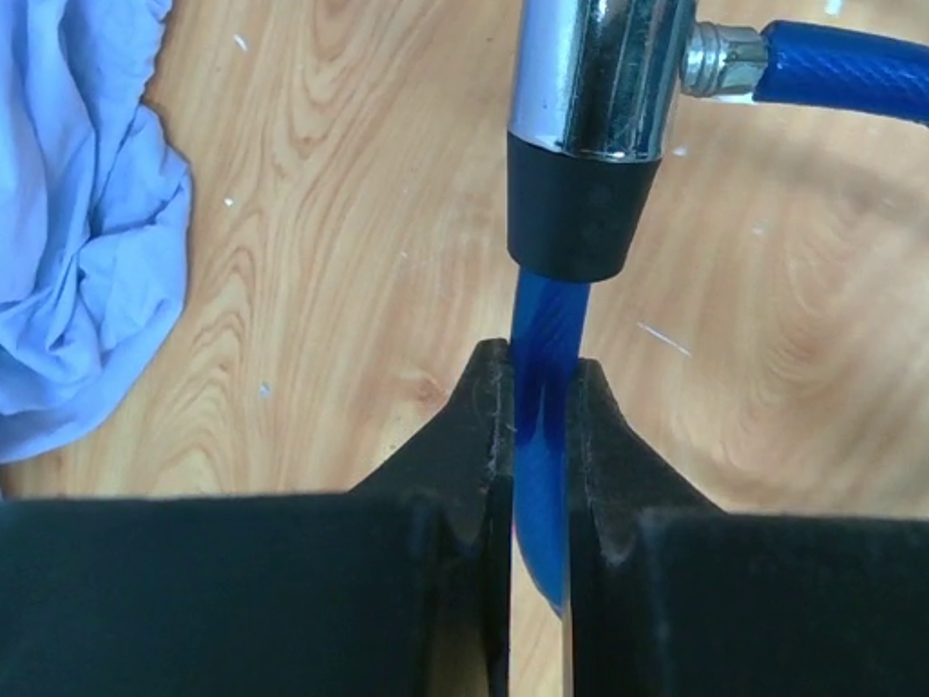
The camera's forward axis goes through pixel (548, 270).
If the camera's axes are x right, y down, z forward, what are the coordinates of the matt black rubber collar relative to the camera, in inches?
[0.2, -0.3, 4.4]
in camera coordinates (x right, y down, z forward), what is the position of the polished chrome cylinder? use inches.
[0.3, -1.3, 3.9]
